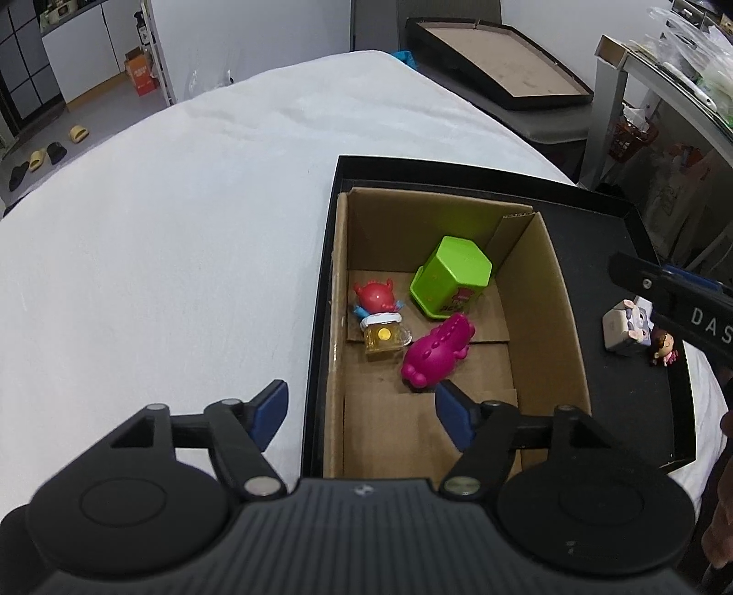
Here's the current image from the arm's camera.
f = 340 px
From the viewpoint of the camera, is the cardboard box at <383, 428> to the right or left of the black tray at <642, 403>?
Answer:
Left.
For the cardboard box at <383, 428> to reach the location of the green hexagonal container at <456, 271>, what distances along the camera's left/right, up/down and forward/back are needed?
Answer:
Right: 5.4 cm, then up: 11.9 cm, then back: 0.2 cm.
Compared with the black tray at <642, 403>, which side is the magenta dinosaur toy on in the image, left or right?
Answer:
Left.
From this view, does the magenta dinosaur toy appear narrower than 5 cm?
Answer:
Yes.
